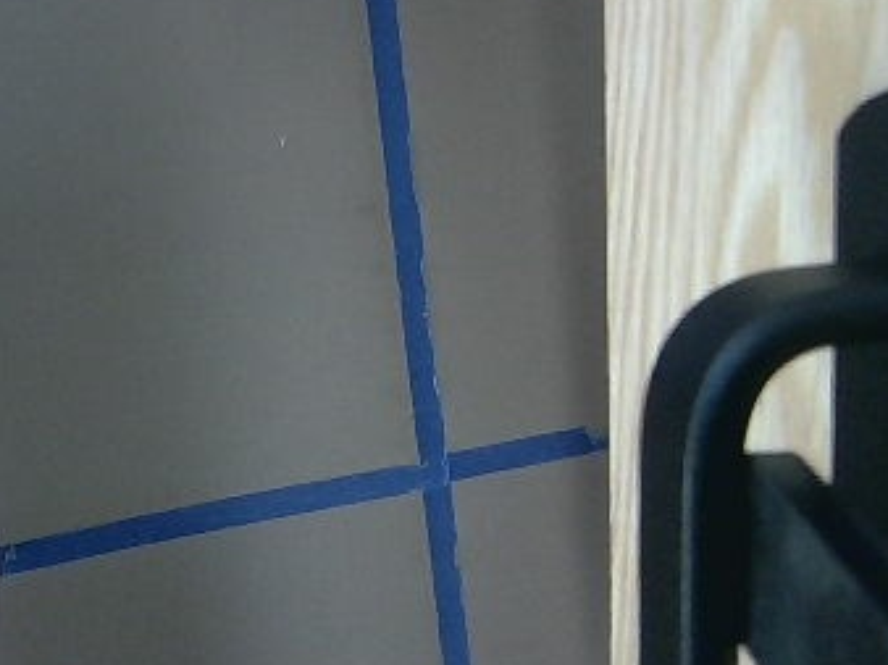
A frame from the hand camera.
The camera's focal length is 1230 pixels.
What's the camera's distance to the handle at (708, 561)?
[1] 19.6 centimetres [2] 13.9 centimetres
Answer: [2] 13.9 centimetres
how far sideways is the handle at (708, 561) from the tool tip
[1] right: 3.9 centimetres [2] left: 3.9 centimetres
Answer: [1] right: 3.9 centimetres
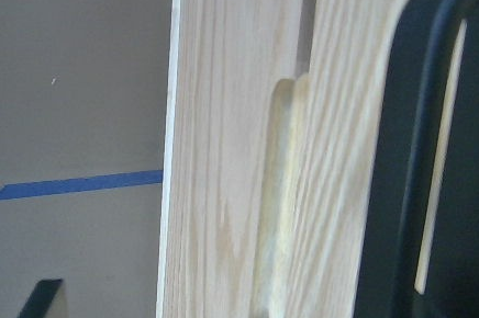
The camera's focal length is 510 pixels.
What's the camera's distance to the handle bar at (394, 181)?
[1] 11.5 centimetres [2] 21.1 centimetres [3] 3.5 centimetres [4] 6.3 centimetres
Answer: [1] 11.5 centimetres
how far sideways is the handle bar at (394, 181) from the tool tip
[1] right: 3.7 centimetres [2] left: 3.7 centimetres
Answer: [1] right: 3.7 centimetres
